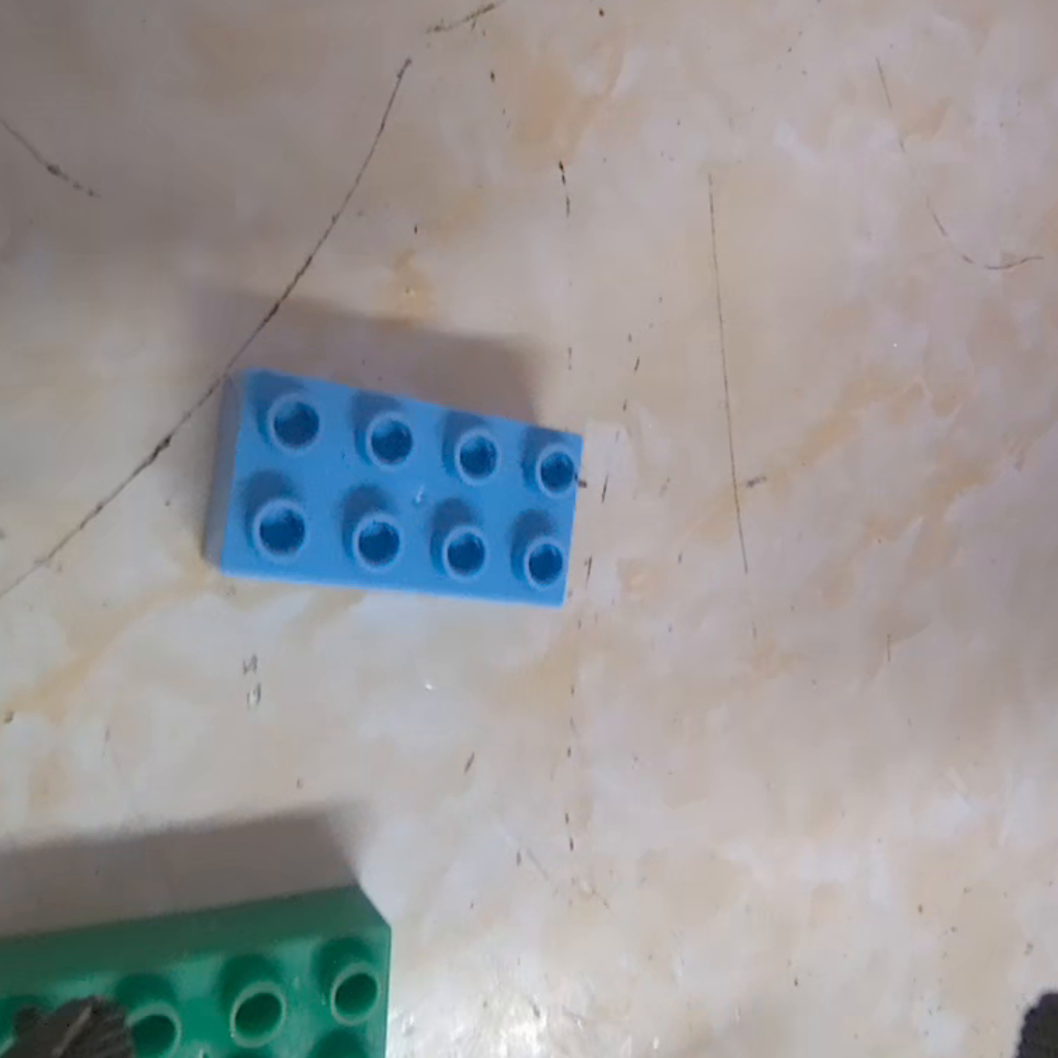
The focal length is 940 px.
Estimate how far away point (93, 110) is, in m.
0.155
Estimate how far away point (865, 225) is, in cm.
24.1
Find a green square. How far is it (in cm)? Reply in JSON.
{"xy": [256, 991], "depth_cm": 15.0}
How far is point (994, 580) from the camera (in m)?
0.274
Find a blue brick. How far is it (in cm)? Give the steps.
Location: (386, 494)
Opposite edges: (221, 469), (573, 513)
Span in pixels = √((573 − 221)² + (513 − 469)²) = 355 px
Real span ≈ 6.4 cm
Distance from the camera = focal length × real span / span in pixels = 940 × 6.4 / 355 = 16.9 cm
